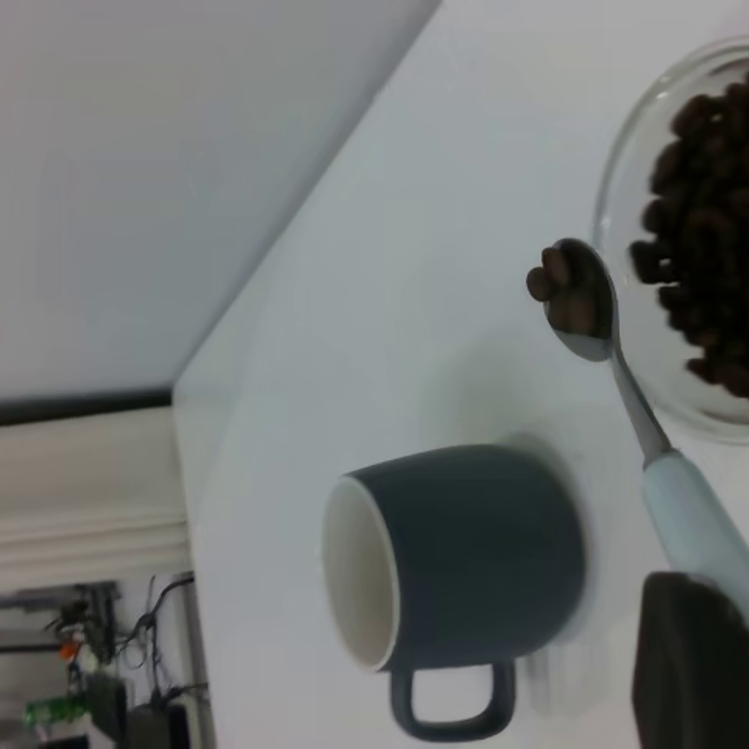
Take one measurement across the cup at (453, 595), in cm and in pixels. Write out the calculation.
Actual size ≈ 10.5 cm
Edge pixels: (334, 619), (584, 569)
Size in pixels = √((584 - 334)² + (619 - 569)²) = 255 px
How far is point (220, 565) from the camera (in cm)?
87.1
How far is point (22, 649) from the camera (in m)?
2.387
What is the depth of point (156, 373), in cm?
93.1
